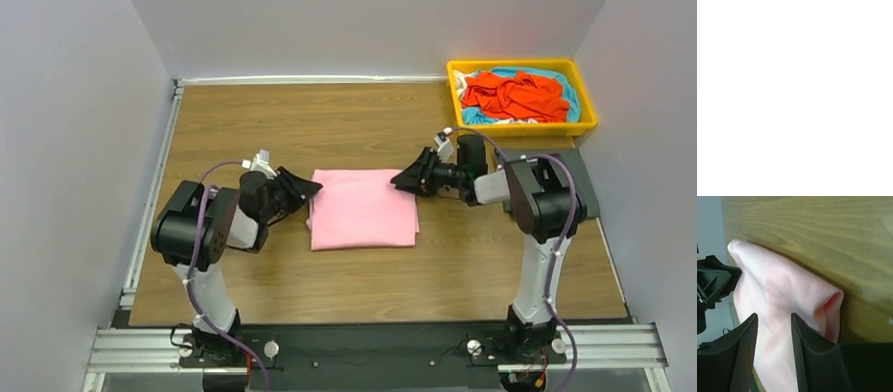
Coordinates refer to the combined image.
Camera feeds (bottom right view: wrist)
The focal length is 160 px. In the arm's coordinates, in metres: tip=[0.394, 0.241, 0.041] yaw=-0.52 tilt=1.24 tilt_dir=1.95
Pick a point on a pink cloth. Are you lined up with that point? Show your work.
Pink cloth: pixel (779, 286)
Where the gripper would land, going straight down: (789, 313)
Error right in the image: about -0.012 m
Error up in the image: about 0.024 m
Image right, in the arm's axes = (cos(yaw), sin(yaw)) = (cos(-0.52), sin(-0.52)) = (0.868, -0.497)
Image up, in the arm's axes = (-sin(yaw), cos(yaw)) = (0.497, 0.868)
Move = error right * image right + error up * image up = -0.012 * (0.868, -0.497) + 0.024 * (0.497, 0.868) = (0.002, 0.027) m
Target = tip + move = (0.394, 0.241) + (0.002, 0.027) = (0.396, 0.268) m
Length of the move = sqrt(0.002^2 + 0.027^2) = 0.027 m
Lined up (within 0.02 m)? 0.027 >= 0.02, so no
